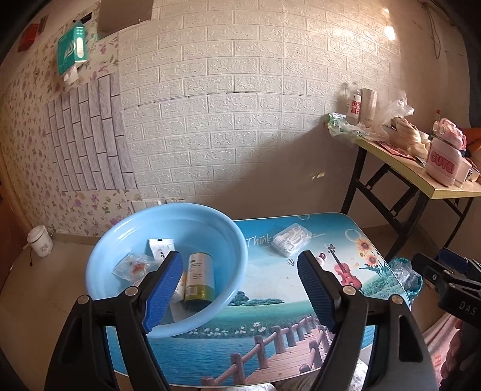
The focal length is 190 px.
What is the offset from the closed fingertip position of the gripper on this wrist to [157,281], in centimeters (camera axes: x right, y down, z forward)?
(-4.1, 0.4, -4.9)

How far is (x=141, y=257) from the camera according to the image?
288 mm

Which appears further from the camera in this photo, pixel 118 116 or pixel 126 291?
pixel 118 116

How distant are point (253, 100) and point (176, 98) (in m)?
0.313

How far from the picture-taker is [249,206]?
0.936 meters

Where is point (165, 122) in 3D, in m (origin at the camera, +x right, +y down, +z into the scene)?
(-0.310, -0.341, 0.680)

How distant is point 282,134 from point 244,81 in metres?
0.277

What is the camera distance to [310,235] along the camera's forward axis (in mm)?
381

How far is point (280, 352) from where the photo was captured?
19.5 cm

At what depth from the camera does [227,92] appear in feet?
2.066

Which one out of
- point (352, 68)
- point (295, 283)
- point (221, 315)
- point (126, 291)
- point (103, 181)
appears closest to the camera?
point (126, 291)

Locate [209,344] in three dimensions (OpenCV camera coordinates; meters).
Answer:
(-0.044, 0.203, 0.209)

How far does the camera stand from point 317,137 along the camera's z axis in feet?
2.455

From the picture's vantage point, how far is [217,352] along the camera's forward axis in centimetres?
19.9

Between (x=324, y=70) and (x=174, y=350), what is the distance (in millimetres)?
973

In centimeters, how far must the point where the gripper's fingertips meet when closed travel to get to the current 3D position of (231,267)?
13.6

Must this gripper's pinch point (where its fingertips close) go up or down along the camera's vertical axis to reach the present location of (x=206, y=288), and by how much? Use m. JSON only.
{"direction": "down", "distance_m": 0.090}

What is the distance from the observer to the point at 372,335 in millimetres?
185

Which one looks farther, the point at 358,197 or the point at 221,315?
the point at 358,197

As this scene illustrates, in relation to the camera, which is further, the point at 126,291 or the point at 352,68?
the point at 352,68

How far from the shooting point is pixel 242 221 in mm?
457

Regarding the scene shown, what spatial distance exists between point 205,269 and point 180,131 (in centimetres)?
62.4

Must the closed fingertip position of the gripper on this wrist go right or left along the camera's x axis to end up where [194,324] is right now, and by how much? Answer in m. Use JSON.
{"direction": "left", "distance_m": 0.046}

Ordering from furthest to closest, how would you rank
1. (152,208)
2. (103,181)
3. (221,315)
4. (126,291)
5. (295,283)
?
(103,181) > (152,208) > (295,283) > (221,315) > (126,291)

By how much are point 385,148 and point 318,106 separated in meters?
0.377

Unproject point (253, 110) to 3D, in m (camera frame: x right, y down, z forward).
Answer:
(0.053, -0.377, 0.678)

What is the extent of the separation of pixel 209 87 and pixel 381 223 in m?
1.422
